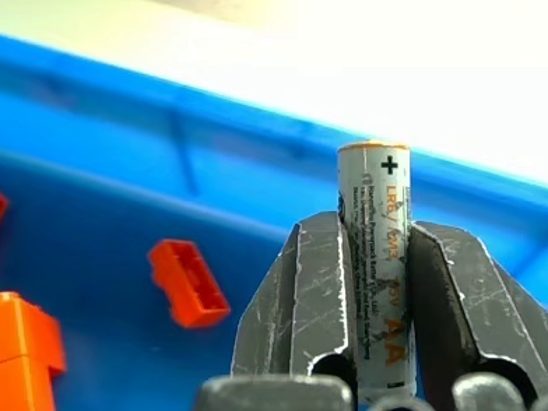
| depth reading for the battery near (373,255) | 9 centimetres. |
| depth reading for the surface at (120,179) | 21 centimetres. |
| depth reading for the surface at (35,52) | 17 centimetres. |
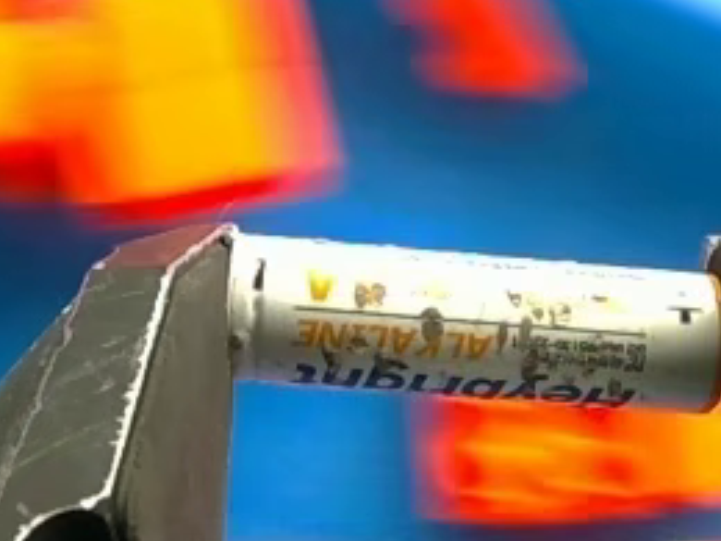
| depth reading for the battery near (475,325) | 11 centimetres. |
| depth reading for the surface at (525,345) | 11 centimetres. |
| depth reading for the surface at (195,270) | 9 centimetres. |
